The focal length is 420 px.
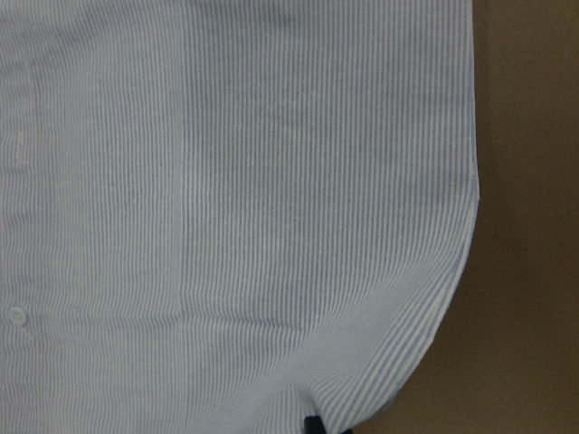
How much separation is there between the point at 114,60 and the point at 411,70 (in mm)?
165

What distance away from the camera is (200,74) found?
0.228 metres

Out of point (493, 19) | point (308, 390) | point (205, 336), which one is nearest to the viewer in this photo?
point (308, 390)

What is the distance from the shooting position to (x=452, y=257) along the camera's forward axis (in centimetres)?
20.2

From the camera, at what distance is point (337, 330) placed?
0.206 metres

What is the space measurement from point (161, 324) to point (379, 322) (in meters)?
0.126

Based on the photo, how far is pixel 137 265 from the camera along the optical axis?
0.241m

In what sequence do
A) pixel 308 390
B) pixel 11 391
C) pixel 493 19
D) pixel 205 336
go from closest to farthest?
pixel 308 390, pixel 493 19, pixel 205 336, pixel 11 391

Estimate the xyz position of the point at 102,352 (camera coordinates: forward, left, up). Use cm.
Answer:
(25.0, 11.2, -8.2)

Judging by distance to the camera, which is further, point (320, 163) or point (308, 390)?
point (320, 163)

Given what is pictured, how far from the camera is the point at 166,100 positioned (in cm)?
23.3

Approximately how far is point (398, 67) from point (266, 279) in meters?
0.128

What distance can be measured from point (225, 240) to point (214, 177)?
3.5 cm

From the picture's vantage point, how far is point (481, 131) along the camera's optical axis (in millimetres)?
202

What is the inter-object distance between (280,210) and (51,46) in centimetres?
17.2

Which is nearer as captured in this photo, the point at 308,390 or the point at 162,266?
the point at 308,390

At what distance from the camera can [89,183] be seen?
0.246 metres

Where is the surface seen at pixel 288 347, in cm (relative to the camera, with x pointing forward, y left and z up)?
(22.2, 0.1, -7.0)

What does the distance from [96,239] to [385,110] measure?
7.06 inches

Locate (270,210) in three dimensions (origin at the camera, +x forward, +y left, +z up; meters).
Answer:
(0.224, 0.011, 0.003)

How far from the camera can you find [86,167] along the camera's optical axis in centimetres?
24.6

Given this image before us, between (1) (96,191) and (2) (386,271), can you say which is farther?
(1) (96,191)

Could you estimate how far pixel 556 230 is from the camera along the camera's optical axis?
0.197m
